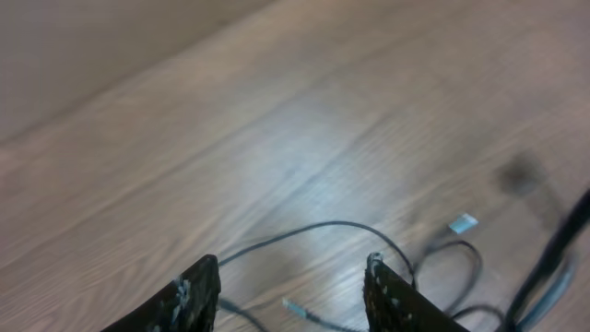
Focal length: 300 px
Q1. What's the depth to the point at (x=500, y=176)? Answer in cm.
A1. I'd estimate 41.7 centimetres.

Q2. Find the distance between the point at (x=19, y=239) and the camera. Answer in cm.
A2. The depth is 40.5 centimetres.

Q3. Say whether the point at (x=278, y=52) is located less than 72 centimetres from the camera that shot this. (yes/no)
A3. Yes

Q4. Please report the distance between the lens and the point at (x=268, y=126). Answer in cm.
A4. The depth is 43.8 centimetres.

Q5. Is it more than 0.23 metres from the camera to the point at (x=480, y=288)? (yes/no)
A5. Yes

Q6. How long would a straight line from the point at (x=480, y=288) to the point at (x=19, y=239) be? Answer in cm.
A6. Around 61.9 centimetres, point to point.

